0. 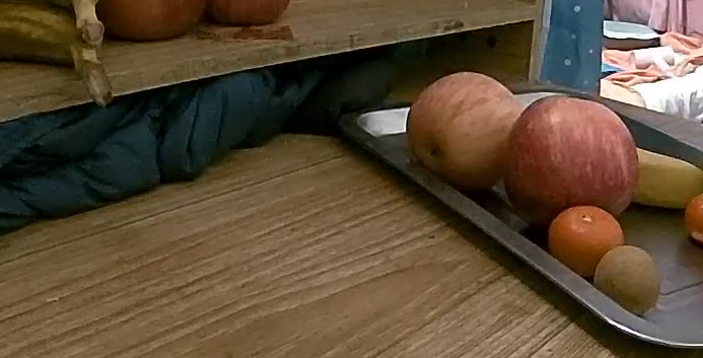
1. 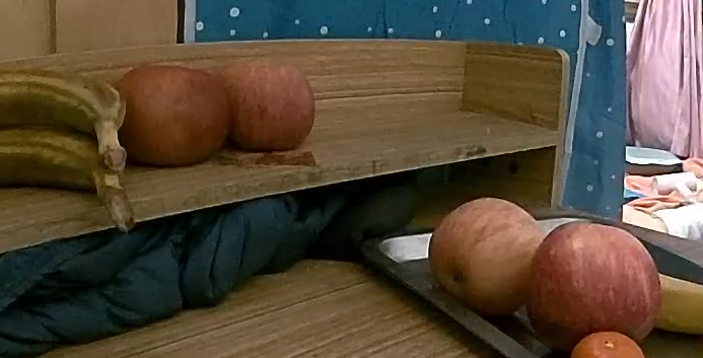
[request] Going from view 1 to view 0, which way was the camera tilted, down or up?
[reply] down
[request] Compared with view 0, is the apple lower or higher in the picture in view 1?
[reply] lower
